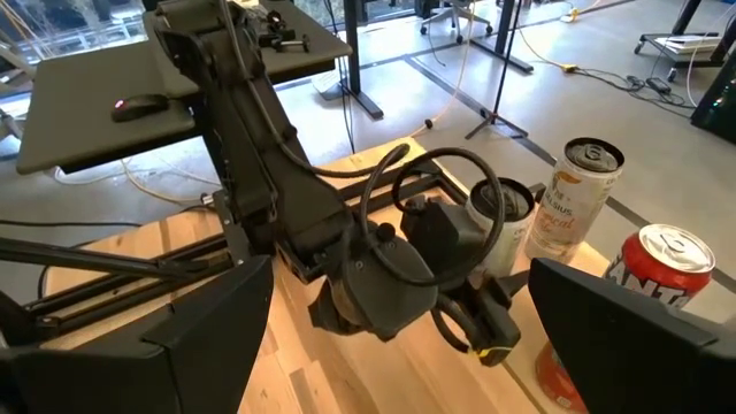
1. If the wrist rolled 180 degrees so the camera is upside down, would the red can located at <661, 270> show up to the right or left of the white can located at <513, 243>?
Left.
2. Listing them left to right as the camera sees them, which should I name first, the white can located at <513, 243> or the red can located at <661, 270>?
The white can.
